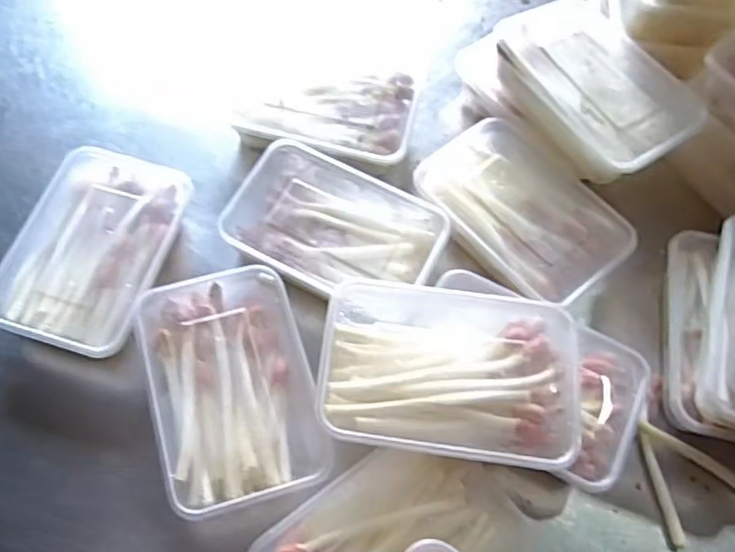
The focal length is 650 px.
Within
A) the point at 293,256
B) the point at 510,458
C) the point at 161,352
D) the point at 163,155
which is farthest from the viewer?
the point at 163,155

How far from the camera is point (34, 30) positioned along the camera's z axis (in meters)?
0.609

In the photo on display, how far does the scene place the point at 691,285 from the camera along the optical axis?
21.01 inches

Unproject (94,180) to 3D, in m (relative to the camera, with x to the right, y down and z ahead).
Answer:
(-0.220, -0.077, 0.511)

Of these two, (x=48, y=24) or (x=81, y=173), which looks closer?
(x=81, y=173)

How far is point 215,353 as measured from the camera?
0.466 metres

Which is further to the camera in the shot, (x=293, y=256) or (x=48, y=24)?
(x=48, y=24)

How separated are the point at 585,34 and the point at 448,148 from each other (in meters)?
0.149

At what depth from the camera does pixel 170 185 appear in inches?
20.62

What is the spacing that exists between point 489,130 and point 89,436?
409mm

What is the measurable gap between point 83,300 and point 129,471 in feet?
0.427

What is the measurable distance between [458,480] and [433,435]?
5.7cm

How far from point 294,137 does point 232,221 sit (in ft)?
0.301

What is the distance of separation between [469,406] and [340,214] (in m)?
0.187

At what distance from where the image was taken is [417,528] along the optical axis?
429 mm

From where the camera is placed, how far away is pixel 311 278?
1.641 ft

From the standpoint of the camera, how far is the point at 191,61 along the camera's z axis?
62.3 cm

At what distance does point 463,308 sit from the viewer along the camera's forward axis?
46.5 centimetres

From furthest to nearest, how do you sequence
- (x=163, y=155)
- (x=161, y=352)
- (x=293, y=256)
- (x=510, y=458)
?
1. (x=163, y=155)
2. (x=293, y=256)
3. (x=161, y=352)
4. (x=510, y=458)

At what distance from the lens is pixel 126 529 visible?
43.6 cm

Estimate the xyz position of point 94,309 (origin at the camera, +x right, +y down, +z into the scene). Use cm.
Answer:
(-20.4, 2.5, 47.3)

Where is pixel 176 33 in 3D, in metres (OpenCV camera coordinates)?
(-0.190, -0.240, 0.634)
